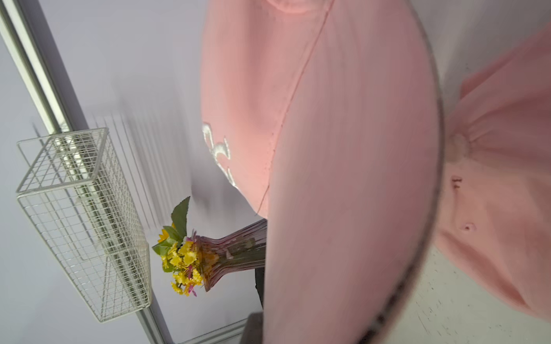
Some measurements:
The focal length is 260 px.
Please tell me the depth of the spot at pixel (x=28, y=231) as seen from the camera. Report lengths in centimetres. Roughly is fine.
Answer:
about 48 cm
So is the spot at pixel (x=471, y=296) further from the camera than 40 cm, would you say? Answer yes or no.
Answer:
no
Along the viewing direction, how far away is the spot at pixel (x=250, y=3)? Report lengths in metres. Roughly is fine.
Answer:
about 0.11 m
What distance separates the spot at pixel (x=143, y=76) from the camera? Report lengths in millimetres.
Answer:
about 445 mm
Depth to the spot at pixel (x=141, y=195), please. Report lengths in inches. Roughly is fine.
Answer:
about 22 in
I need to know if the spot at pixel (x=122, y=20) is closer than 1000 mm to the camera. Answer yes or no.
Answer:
yes
